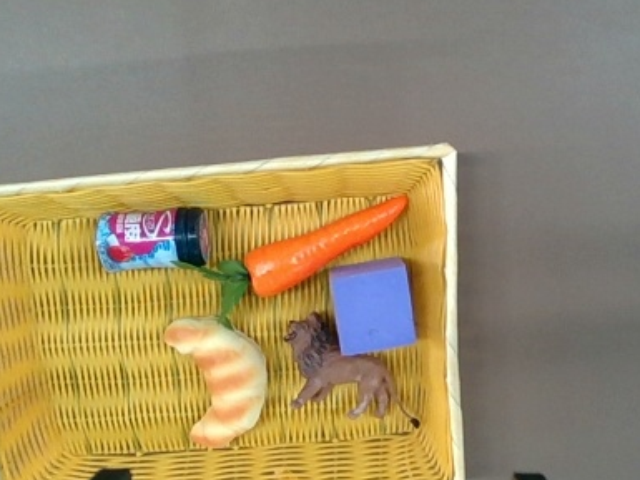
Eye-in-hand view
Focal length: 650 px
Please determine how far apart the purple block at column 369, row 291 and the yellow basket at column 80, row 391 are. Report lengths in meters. 0.279 m.
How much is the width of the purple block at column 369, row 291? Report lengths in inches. 2.4 in.
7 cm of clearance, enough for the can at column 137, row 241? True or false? True.
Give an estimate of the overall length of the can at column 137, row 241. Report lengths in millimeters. 85 mm.
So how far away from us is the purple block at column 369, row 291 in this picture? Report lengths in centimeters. 49.5 cm.
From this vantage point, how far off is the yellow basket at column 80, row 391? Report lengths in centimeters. 56.3 cm.
